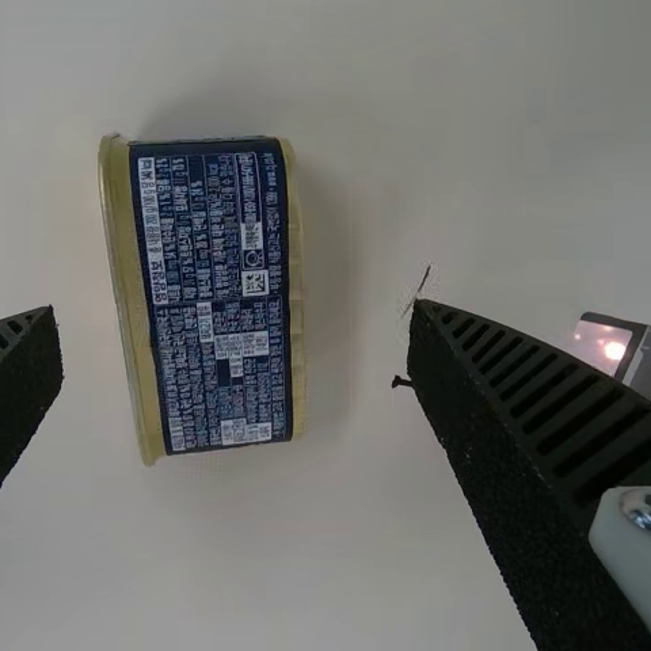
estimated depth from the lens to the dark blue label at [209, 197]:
13.8 centimeters
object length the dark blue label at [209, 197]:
8.8 centimeters
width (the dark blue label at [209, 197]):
3.8 centimeters
